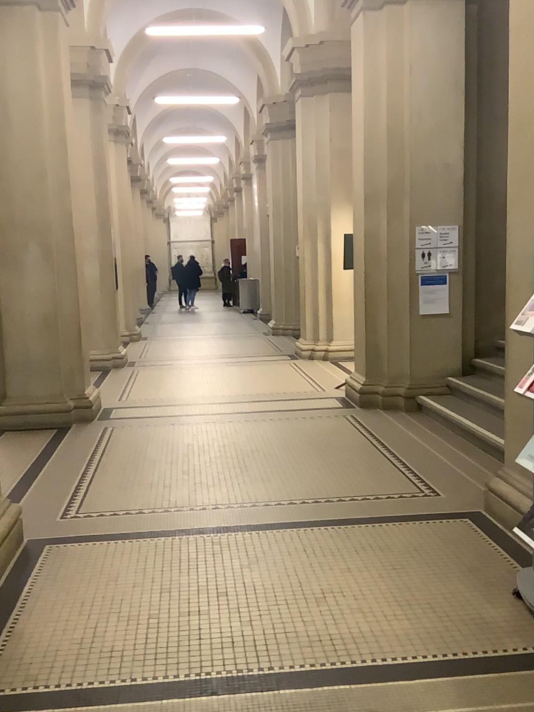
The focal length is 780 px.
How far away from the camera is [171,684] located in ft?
9.32

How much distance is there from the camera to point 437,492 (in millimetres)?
4935

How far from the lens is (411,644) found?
10.2 feet

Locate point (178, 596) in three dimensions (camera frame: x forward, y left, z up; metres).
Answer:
(3.61, 0.41, -1.11)

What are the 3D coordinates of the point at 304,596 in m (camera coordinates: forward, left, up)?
(3.58, -0.17, -1.10)

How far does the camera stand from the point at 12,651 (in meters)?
3.10

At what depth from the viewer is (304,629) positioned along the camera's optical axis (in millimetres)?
3257

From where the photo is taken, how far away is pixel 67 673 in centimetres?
293

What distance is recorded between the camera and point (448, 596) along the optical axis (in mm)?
3530

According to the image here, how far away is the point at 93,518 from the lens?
4712 millimetres

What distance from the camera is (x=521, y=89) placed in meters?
4.23
